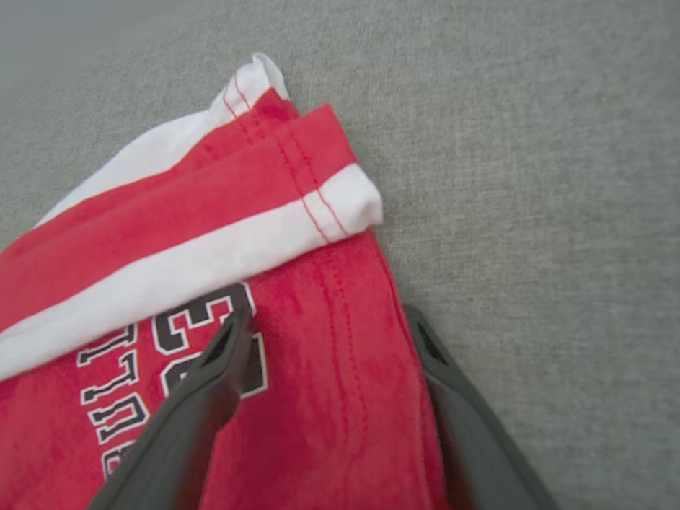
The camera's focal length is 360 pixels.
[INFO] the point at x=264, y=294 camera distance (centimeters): 11.4
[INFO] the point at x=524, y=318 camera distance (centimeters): 10.2
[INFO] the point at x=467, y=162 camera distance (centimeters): 12.2
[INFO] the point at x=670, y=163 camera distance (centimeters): 10.6
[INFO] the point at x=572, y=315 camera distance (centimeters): 9.9
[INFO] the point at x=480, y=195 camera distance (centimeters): 11.7
